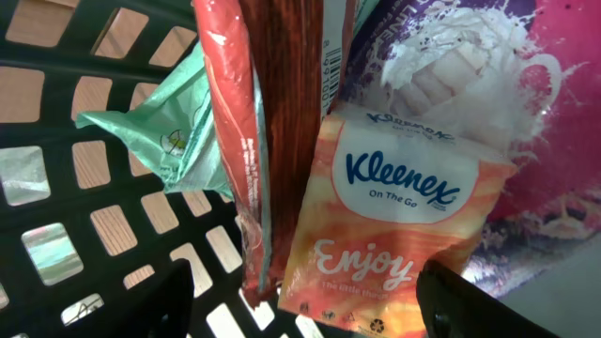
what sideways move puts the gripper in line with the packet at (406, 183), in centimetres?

right: 2.9 cm

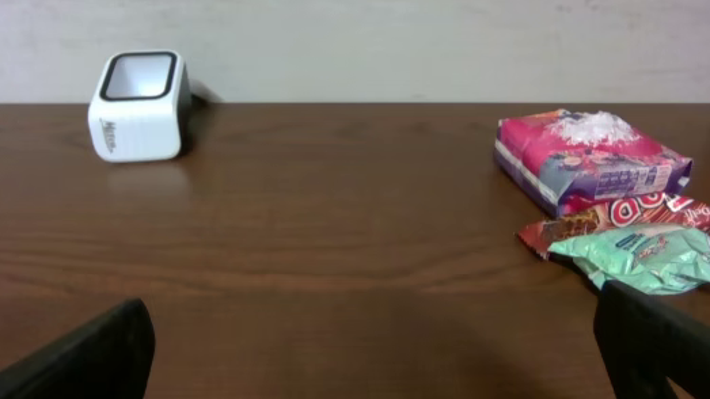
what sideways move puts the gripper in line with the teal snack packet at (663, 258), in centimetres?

right: 21.1 cm

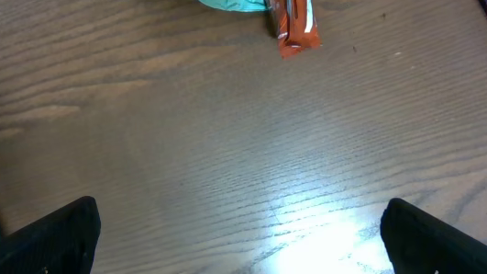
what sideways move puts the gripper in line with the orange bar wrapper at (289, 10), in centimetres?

right: 4.1 cm

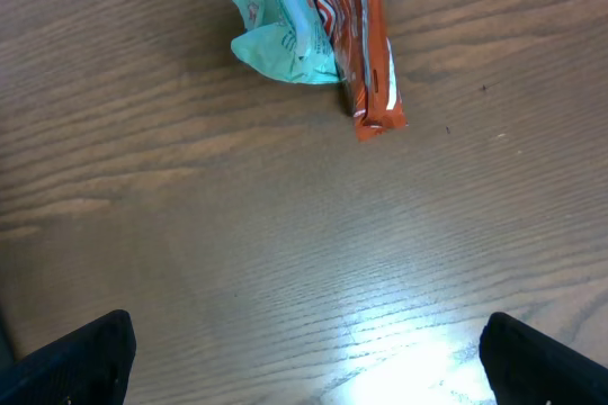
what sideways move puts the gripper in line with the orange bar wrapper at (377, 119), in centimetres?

right: 4.8 cm

